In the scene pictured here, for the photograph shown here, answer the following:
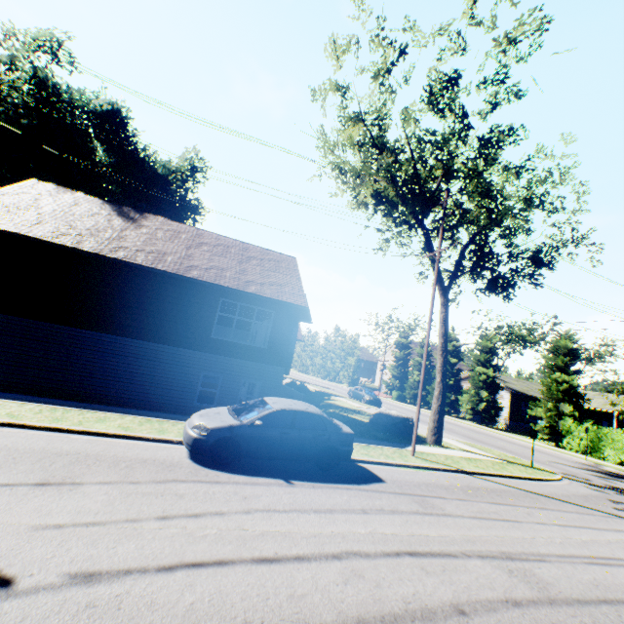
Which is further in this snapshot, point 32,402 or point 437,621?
point 32,402

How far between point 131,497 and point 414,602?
15.8ft

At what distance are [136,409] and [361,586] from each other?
9999 millimetres

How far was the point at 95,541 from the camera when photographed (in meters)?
4.22

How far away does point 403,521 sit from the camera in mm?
6719

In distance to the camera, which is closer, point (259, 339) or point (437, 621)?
point (437, 621)

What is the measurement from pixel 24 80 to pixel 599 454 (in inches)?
2434

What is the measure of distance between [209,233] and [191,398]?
1111 centimetres

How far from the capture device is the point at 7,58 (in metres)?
28.3

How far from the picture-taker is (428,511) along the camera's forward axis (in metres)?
7.53

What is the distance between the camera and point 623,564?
22.1 feet

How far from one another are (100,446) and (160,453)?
1391mm

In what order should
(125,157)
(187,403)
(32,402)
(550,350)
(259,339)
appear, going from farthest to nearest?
(125,157) → (550,350) → (259,339) → (187,403) → (32,402)

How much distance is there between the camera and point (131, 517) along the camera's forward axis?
4.93 metres

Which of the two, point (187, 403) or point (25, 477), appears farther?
point (187, 403)

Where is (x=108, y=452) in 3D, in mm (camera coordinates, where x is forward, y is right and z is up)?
(7309, -4762, -3300)

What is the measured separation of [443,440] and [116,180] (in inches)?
1518

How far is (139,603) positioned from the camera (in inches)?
134

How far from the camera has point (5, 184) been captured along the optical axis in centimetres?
3098

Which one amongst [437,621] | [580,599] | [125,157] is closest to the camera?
[437,621]

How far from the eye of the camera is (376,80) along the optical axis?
54.5ft

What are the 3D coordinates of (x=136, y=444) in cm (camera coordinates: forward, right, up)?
(824, -465, -349)

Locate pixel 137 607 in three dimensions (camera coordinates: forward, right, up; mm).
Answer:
(3338, -1862, -3166)
